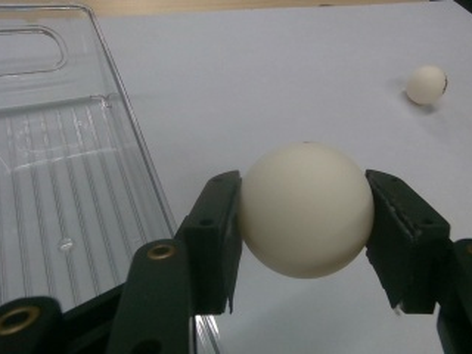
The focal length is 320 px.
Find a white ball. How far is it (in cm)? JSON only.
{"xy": [427, 84], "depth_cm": 32.1}
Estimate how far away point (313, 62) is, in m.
0.35
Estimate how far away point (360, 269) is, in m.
0.22
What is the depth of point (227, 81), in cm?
30.1
